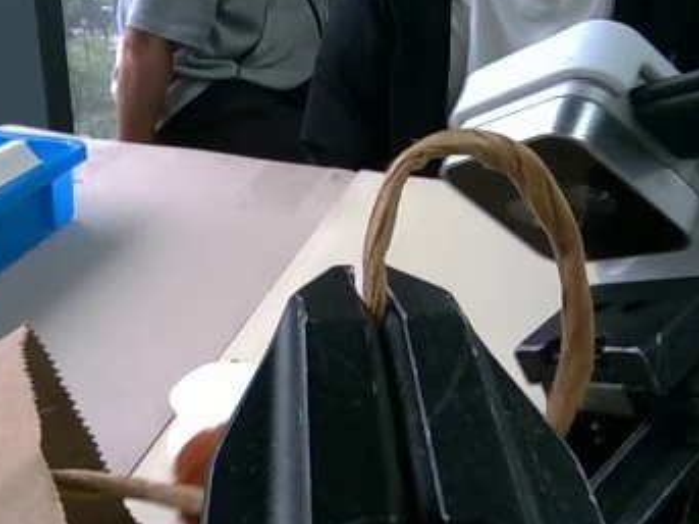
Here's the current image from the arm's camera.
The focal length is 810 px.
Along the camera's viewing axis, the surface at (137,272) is 53 cm out.
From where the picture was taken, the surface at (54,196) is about 55 cm away.
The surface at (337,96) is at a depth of 90 cm.
